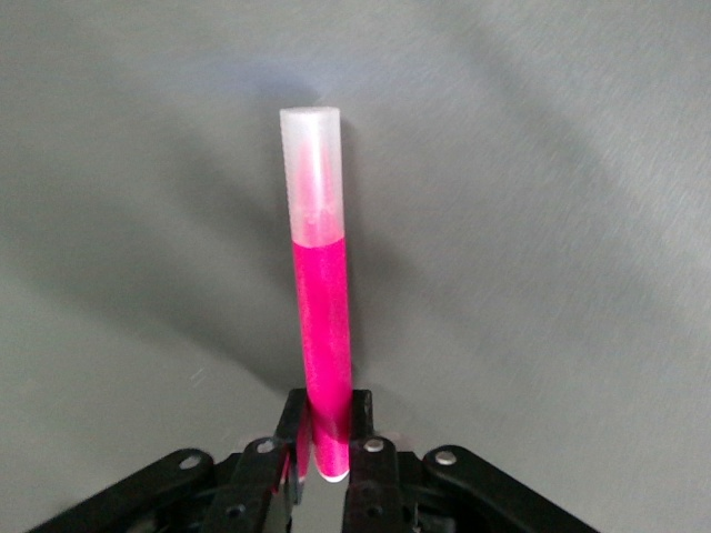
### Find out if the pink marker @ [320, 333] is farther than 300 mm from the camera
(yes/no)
No.

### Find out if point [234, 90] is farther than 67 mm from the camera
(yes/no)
Yes.

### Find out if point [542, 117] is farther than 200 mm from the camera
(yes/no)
No.

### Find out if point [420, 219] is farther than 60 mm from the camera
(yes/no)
Yes.

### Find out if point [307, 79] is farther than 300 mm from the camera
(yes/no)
No.

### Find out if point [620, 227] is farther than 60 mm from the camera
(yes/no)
Yes.

